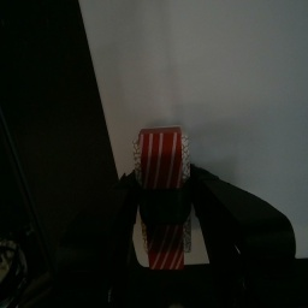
Q1. depth from camera for the salmon sushi at (162, 156)
Use inches. Just the number.
A1. 4.4

Q2. Hey, which is nearer the camera, the white mat at (218, 84) or the surface at (38, 201)?
A2. white mat at (218, 84)

Q3. Which of these is closer to the viewer: the surface at (97, 112) or the surface at (275, 241)?
A3. surface at (275, 241)

Q4. Quick one: depth of the surface at (40, 167)? Use inches. Just the number.
A4. 7.1

Q5. Need to know the nearer one: the surface at (91, 219) or the surface at (192, 263).
A5. surface at (91, 219)

